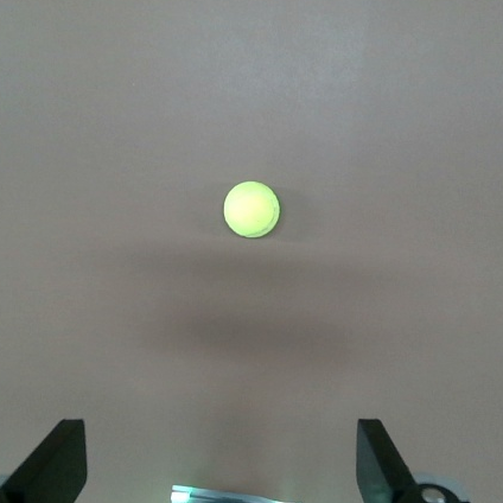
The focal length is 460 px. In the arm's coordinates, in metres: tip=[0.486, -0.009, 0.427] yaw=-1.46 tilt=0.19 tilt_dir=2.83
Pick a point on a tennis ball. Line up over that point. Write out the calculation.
Tennis ball: pixel (252, 205)
Spot straight below the gripper: (267, 222)
Error right in the image ≈ -0.018 m
Error up in the image ≈ 0.020 m
Image right, in the arm's axes = (cos(yaw), sin(yaw)) = (cos(-1.46), sin(-1.46)) = (0.111, -0.994)
Image up, in the arm's axes = (-sin(yaw), cos(yaw)) = (0.994, 0.111)
Move = error right × image right + error up × image up = -0.018 × (0.111, -0.994) + 0.020 × (0.994, 0.111) = (0.018, 0.020) m
New position = tip + move = (0.486, -0.009) + (0.018, 0.020) = (0.504, 0.011) m
Distance to move = √(0.018² + 0.020²) = 0.027 m
Lined up to begin with (within 0.02 m)? 0.027 ≥ 0.02, so no
